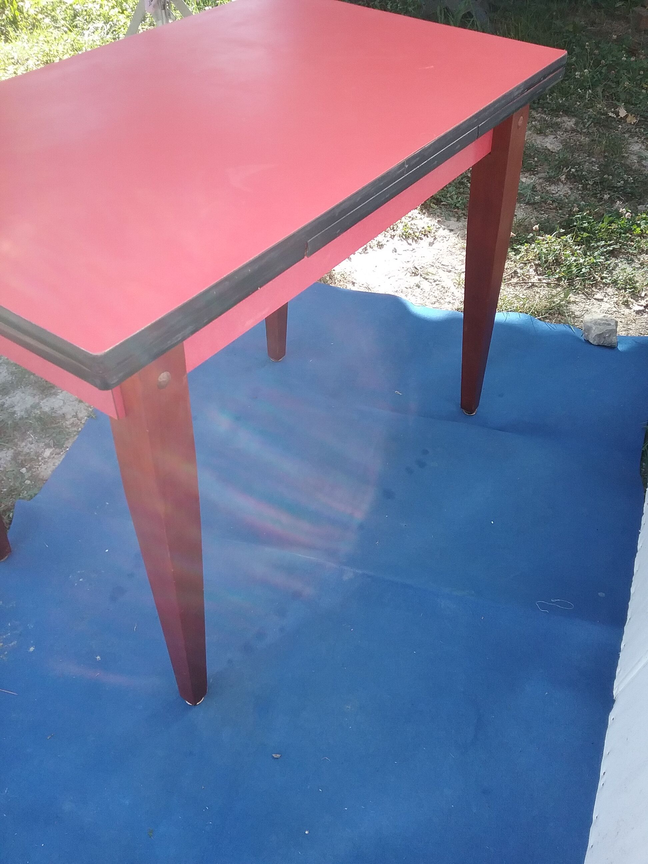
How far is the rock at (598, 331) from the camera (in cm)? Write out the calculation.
Endpoints: (582, 331), (616, 331)
Actual span ≈ 8.6 cm
Span in the image = 616 - 582 = 34 px
Focal length ≈ 770 px
Depth = focal length × actual span / span in the image = 770 × 8.6 / 34 = 194.8 cm
